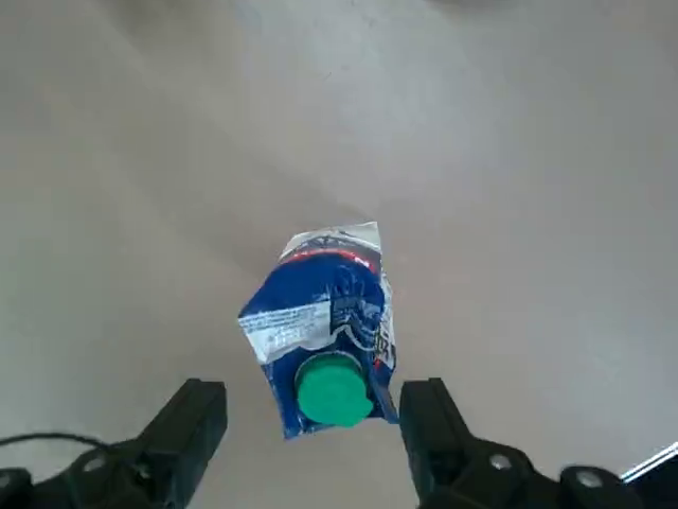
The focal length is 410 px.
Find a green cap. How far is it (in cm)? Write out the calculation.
Pixel: (333, 389)
Endpoints: (297, 391), (366, 391)
Apparent size = 366 - 297 = 69 px
True size ≈ 2.9 cm
Depth = focal length × true size / apparent size = 410 × 2.9 / 69 = 17.2 cm
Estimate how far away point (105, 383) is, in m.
0.379
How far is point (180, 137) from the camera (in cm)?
33.9
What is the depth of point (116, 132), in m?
0.339
